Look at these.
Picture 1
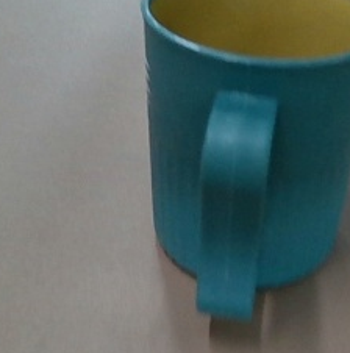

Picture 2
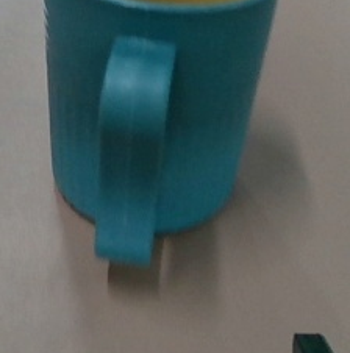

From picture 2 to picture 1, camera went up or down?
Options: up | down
up

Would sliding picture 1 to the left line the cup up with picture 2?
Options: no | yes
yes

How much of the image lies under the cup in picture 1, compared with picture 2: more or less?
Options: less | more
less

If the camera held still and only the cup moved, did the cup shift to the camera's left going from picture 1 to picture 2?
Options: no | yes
yes

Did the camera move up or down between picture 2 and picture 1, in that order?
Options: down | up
up

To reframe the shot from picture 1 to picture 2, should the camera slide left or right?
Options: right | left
right

